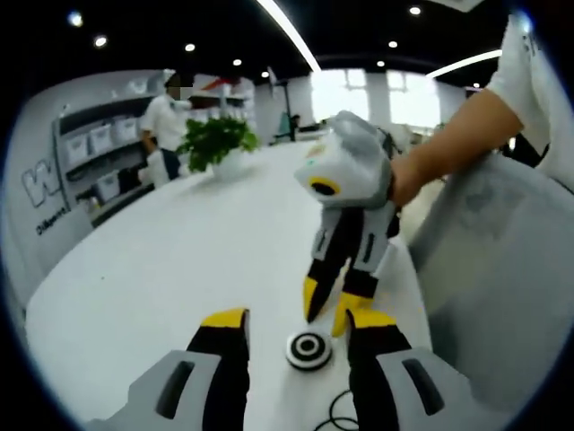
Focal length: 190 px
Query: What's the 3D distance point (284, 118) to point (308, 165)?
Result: 200.5 cm
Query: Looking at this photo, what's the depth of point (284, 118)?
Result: 184.7 cm
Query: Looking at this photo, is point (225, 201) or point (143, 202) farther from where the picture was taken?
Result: point (143, 202)
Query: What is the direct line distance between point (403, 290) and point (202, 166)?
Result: 77.7 cm
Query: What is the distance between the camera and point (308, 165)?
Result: 15.2 cm
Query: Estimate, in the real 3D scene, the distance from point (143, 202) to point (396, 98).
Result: 514.8 cm
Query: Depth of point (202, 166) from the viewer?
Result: 69.6 cm
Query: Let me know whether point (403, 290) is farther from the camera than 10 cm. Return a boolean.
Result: true
